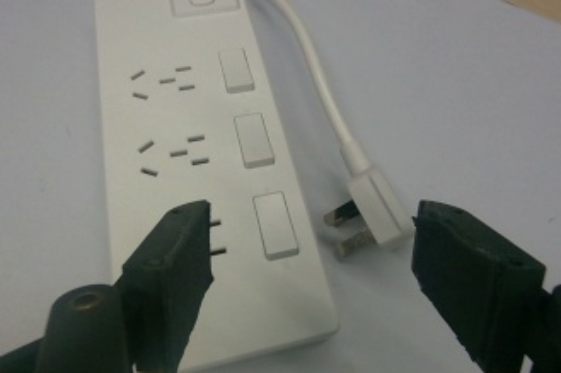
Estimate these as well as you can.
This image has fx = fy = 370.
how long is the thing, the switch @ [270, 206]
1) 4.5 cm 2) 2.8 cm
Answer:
2
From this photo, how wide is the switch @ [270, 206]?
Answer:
1.3 cm
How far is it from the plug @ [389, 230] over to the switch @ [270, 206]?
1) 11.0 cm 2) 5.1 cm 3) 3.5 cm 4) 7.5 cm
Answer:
2
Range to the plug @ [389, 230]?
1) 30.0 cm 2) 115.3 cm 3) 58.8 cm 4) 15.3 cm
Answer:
4
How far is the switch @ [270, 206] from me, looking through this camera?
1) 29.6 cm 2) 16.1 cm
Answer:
2
